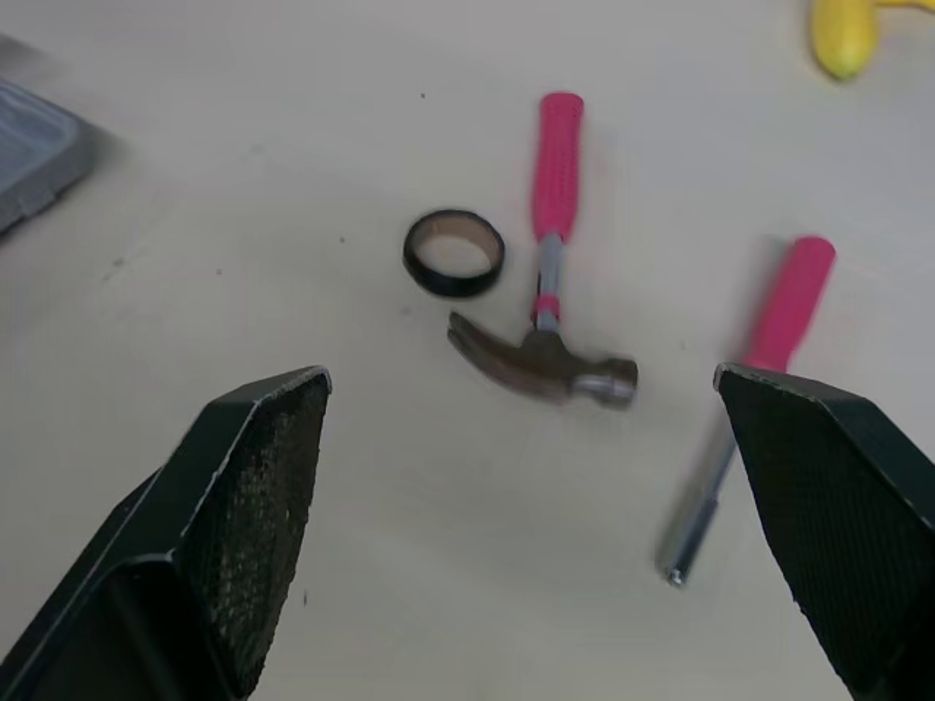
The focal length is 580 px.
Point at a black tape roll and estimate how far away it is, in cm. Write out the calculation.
Pixel: (462, 225)
Opposite edges: (403, 253), (504, 253)
Size in pixels = 504 - 403 = 101 px
Real size ≈ 4.3 cm
Depth = focal length × real size / size in pixels = 580 × 4.3 / 101 = 24.7 cm
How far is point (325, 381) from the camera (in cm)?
10.0
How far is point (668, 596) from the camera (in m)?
0.18
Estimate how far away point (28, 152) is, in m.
0.24
